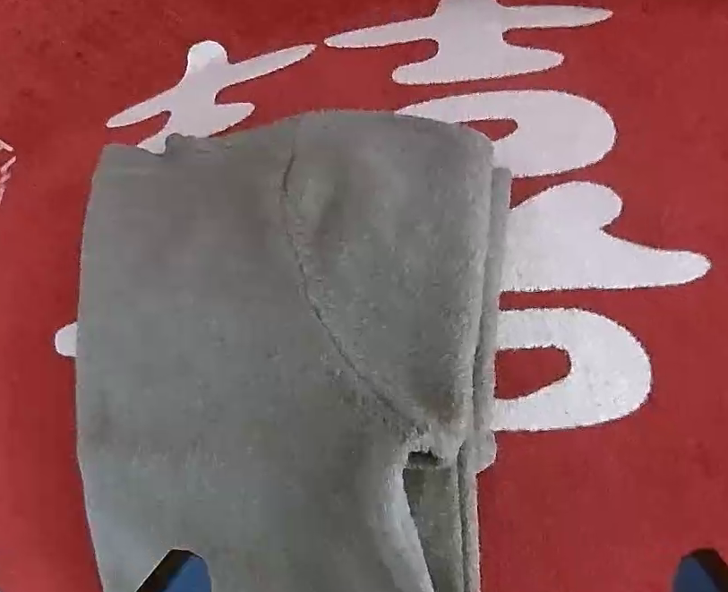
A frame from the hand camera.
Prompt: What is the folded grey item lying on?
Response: a red surface with a white pattern

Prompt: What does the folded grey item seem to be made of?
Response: soft, fleecy fabric

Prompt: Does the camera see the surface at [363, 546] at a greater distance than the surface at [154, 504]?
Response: nope

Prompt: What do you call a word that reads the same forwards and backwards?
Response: a palindrome

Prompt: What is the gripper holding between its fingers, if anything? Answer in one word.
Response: nothing

